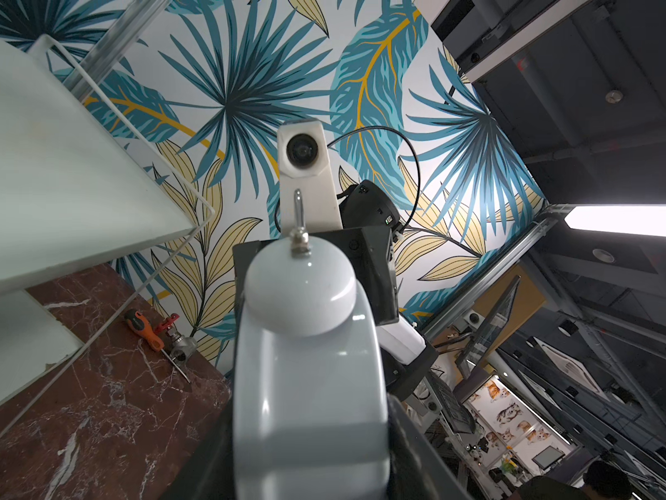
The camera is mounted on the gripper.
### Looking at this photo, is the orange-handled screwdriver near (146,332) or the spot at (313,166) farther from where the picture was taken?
orange-handled screwdriver near (146,332)

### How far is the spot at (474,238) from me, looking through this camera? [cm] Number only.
80.0

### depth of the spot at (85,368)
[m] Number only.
0.427

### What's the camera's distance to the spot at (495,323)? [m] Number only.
0.710

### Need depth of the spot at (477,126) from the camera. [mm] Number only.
744

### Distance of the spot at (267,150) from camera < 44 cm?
no

